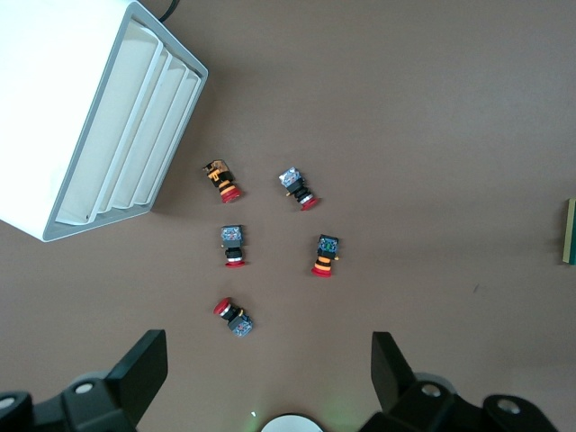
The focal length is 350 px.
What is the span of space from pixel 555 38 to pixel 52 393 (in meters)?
1.20

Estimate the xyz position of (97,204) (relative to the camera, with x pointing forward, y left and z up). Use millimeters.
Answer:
(460, 256, 20)

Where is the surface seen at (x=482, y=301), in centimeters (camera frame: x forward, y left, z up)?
(67.9, -37.6, -16.1)

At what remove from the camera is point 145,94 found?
46.2 cm

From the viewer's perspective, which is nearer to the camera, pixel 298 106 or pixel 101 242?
pixel 298 106

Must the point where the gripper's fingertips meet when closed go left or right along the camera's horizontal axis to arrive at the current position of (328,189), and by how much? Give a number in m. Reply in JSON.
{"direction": "right", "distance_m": 0.082}

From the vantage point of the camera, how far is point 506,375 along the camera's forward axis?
27.56 inches

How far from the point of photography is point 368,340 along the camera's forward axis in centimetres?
69.8

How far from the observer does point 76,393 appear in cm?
10.2

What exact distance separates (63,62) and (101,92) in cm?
4.5

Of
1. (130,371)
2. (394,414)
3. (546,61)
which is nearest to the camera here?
(394,414)

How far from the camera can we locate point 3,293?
0.71 meters

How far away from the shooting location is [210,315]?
0.70 m

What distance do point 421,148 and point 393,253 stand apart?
0.667 ft

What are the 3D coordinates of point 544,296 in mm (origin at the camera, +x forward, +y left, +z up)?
(673, -495, -149)

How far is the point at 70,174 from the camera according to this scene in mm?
385

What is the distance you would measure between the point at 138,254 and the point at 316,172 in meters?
0.39

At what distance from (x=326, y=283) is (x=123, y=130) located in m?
0.44

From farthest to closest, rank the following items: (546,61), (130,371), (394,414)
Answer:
(546,61)
(130,371)
(394,414)

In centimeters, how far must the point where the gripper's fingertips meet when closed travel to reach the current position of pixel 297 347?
57.7

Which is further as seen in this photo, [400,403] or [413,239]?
[413,239]

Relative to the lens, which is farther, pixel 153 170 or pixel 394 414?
pixel 153 170

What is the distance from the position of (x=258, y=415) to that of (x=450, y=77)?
2.504 feet

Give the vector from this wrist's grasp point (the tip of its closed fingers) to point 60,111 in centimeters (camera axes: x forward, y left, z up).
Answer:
(20.4, 23.5, 17.8)

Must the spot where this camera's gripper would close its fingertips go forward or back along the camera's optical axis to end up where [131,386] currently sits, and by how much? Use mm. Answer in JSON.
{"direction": "back", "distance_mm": 46}

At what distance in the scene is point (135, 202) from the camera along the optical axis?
0.61m

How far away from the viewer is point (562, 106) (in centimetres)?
62.0
